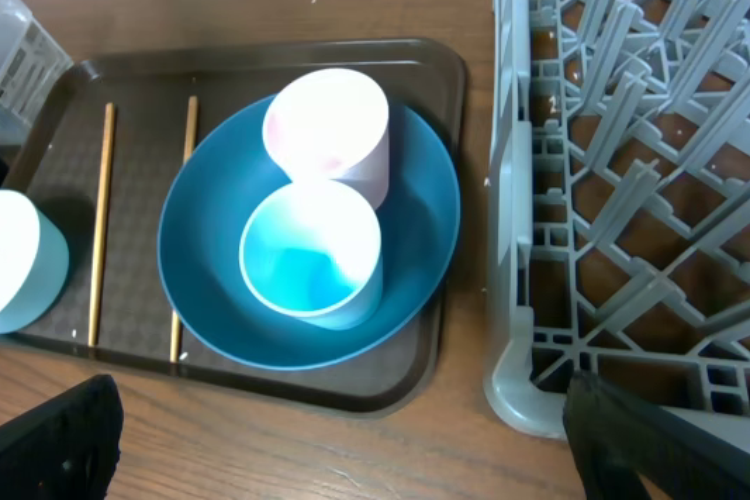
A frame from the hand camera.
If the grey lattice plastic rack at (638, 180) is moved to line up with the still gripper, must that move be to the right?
No.
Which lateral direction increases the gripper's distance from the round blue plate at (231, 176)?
Right.
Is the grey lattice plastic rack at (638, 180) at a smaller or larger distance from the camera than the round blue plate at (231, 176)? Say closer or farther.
Closer.
